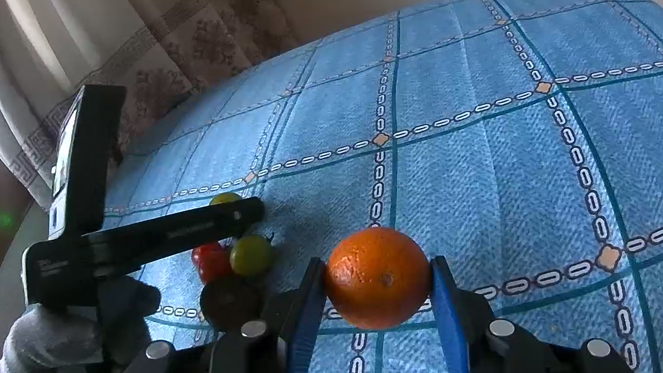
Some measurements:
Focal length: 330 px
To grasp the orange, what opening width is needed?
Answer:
Maybe 37 millimetres.
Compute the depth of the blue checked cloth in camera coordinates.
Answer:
Estimated at 179 millimetres.
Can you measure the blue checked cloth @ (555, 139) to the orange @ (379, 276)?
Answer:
Roughly 140 millimetres in a straight line.
